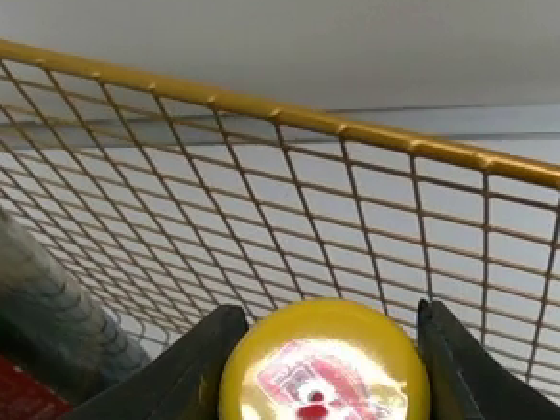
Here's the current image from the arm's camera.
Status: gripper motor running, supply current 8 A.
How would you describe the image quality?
Slightly soft and low resolution
Nearer to camera: the spot at pixel (376, 378), or the spot at pixel (22, 334)?
spot at pixel (376, 378)
how far away is the spot at pixel (392, 213) from the camera in this shot
I need it in inches.
15.7
From the camera, how far is the point at (325, 403)? I need it in inches.
4.5
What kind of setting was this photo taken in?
It looks like the inside or edge of a wire mesh basket or rack, with a pale surface beyond it.
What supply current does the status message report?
The reported supply current is 8 A.
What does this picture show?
A black two-fingered gripper holds a rounded yellow object with a pink, white and red top in front of a gold-coloured wire mesh.
